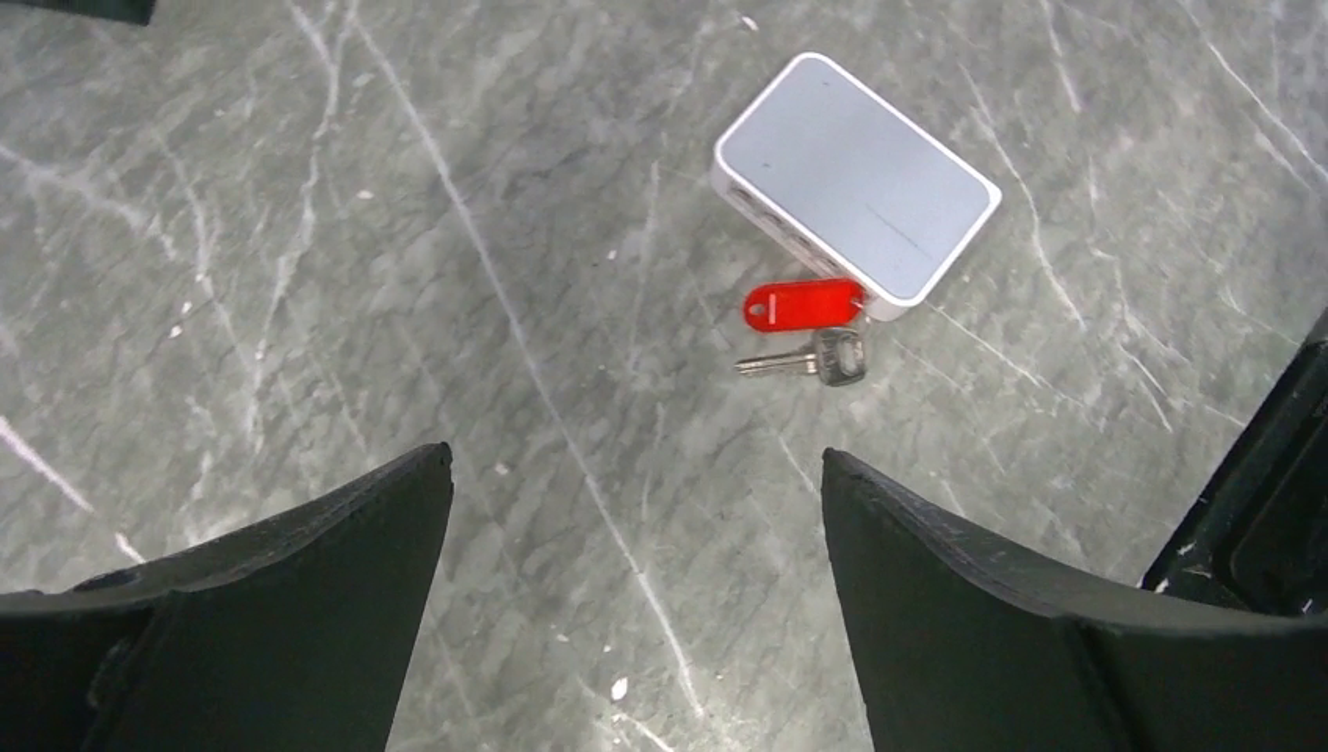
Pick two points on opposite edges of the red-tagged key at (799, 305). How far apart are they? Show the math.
Actual span ≈ 4.9 cm
Opposite edges: (744, 311), (864, 299)
Span in pixels = √((864 - 744)² + (311 - 299)²) = 121 px
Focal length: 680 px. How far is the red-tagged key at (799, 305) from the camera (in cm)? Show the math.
Distance = focal length · actual span / span in pixels = 680 · 4.9 / 121 = 27.5 cm
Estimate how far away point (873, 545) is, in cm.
11.3
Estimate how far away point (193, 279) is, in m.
0.276
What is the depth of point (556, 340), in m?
0.278
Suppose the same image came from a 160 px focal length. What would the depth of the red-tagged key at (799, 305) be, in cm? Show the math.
Distance = focal length · actual span / span in pixels = 160 · 4.9 / 121 = 6.5 cm
